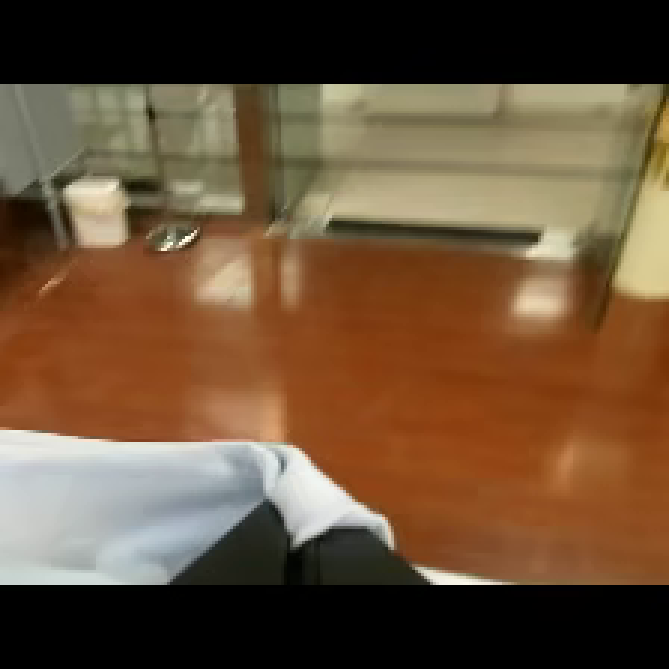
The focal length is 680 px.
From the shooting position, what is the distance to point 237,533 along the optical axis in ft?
0.519

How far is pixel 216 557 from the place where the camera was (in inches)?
5.59

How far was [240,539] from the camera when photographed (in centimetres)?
15.3
